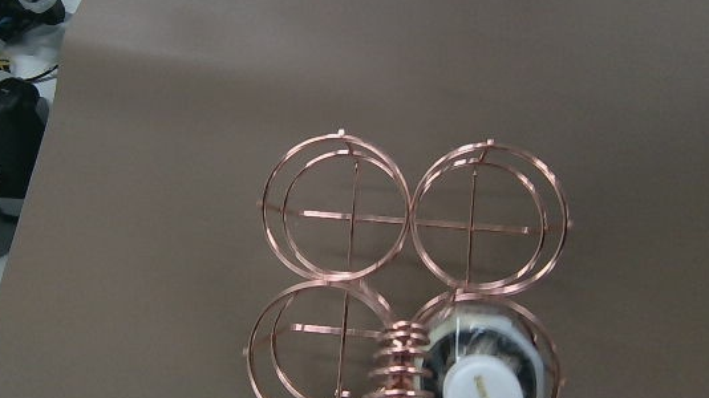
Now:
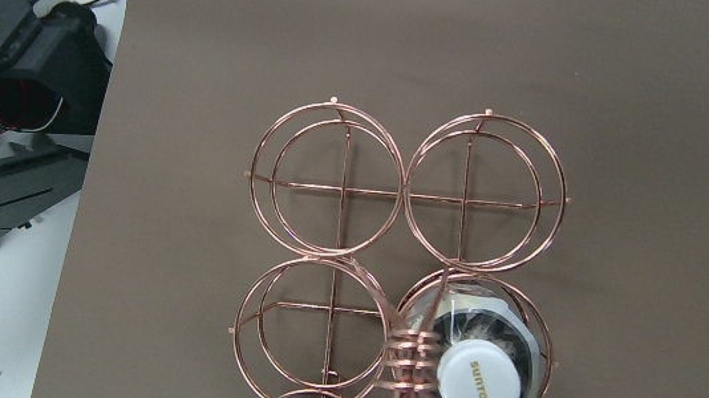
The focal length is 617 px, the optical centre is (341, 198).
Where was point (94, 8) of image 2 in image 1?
[38, 83]
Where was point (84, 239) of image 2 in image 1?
[10, 296]
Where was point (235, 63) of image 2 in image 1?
[151, 137]
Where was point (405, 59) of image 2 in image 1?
[301, 134]
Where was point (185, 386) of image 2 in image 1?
out of view
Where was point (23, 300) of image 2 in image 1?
out of view
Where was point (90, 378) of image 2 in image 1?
out of view
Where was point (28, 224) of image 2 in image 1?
out of view
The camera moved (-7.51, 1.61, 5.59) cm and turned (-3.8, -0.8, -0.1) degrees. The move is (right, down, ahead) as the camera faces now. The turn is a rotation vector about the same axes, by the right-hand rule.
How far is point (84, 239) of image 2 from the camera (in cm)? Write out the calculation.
Match in image 1: (10, 296)
Lens distortion: small
Without the rotation = (10, 296) rotated by (3.8, 0.8, 0.1) degrees = (24, 253)
Parallax in x = 24 - 84 = -60 px
Pixels from centre = 24 - 341 = -317 px
Depth = (focal length · move right - pixels from centre · move ahead) / parallax = (617 · (-7.51) - (-317) · 5.59) / (-60) = (-4633.67 - (-1772.03)) / (-60) = -2861.64 / (-60) = 47.7 cm
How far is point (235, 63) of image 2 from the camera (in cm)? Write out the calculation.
Match in image 1: (151, 137)
Lens distortion: small
Without the rotation = (151, 137) rotated by (3.8, 0.8, 0.1) degrees = (159, 95)
Parallax in x = 159 - 235 = -76 px
Pixels from centre = 159 - 341 = -182 px
Depth = (focal length · move right - pixels from centre · move ahead) / parallax = (617 · (-7.51) - (-182) · 5.59) / (-76) = (-4633.67 - (-1017.38)) / (-76) = -3616.29 / (-76) = 47.6 cm
